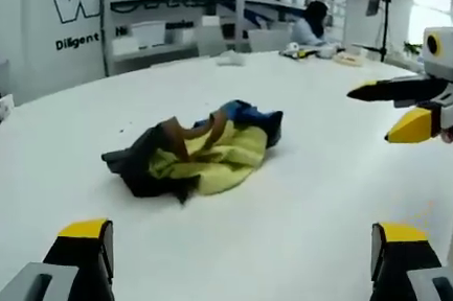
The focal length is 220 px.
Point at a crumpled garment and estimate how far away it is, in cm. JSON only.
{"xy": [199, 152], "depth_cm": 30.8}
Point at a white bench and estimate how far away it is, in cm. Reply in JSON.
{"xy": [303, 232], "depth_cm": 23.2}
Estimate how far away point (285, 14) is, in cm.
363.3
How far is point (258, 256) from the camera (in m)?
0.205
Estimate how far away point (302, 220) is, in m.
0.251
